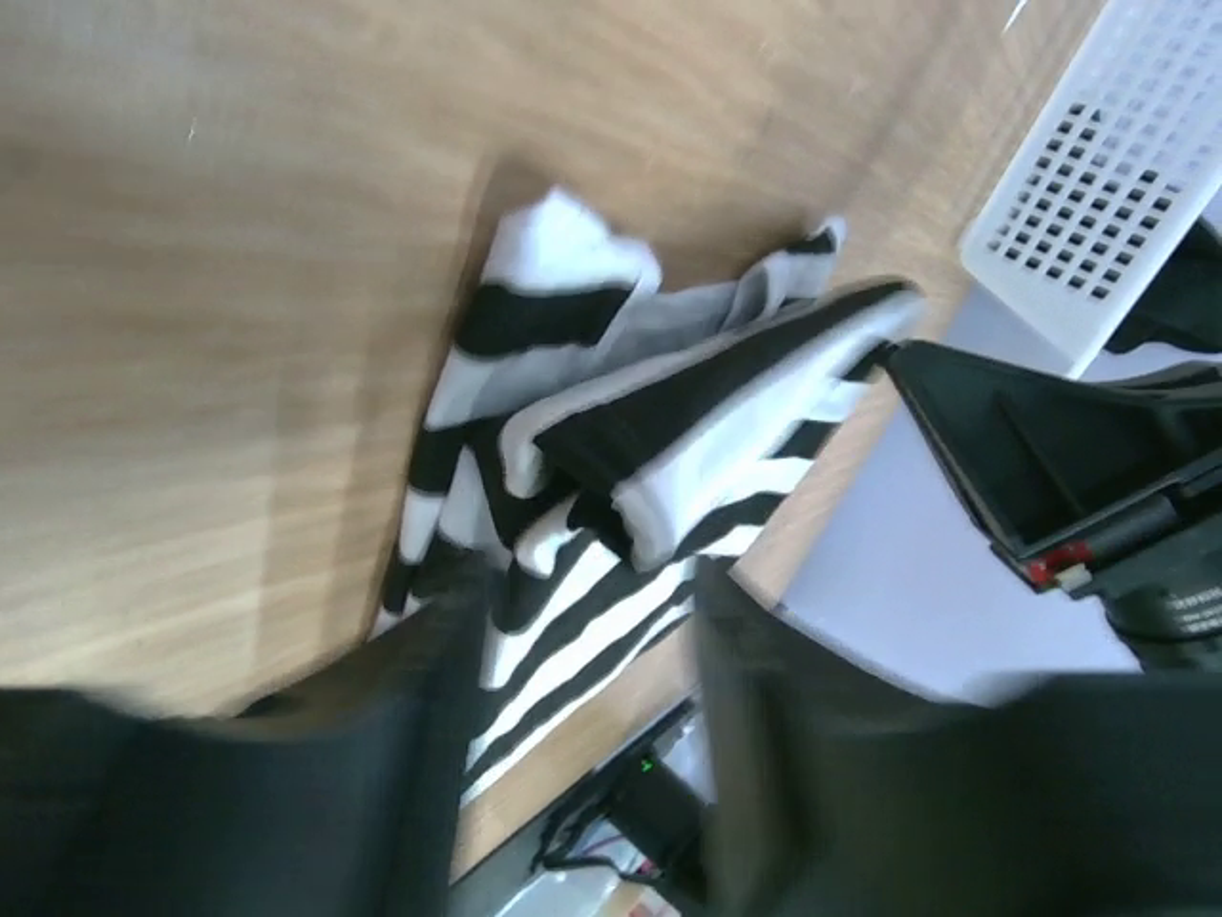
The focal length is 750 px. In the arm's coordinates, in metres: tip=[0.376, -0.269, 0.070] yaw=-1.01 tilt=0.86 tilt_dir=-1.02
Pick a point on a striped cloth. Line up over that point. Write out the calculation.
Striped cloth: at (621, 428)
Spot straight below the gripper: (425, 427)
Offset right in the image ≈ 0.025 m
Offset up in the image ≈ 0.004 m
Image right, in the arm's axes = (cos(yaw), sin(yaw)) = (cos(-1.01), sin(-1.01)) = (0.532, -0.847)
Image up, in the arm's axes = (-sin(yaw), cos(yaw)) = (0.847, 0.532)
Move = offset right × image right + offset up × image up = 0.025 × (0.532, -0.847) + 0.004 × (0.847, 0.532) = (0.017, -0.019) m
Target = tip + move = (0.376, -0.269) + (0.017, -0.019) = (0.393, -0.288) m
Length of the move = √(0.017² + (-0.019)²) = 0.025 m
Already lined up (within 0.02 m)? 0.025 ≥ 0.02, so no
